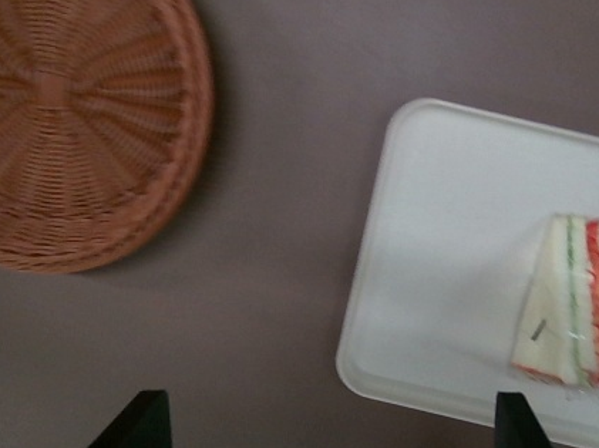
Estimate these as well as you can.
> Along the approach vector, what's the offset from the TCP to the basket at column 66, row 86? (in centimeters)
Around 31.5 centimeters to go.
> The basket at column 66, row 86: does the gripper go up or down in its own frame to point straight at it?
It's up in the gripper's frame.
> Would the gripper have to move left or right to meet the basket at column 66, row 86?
My answer: left.
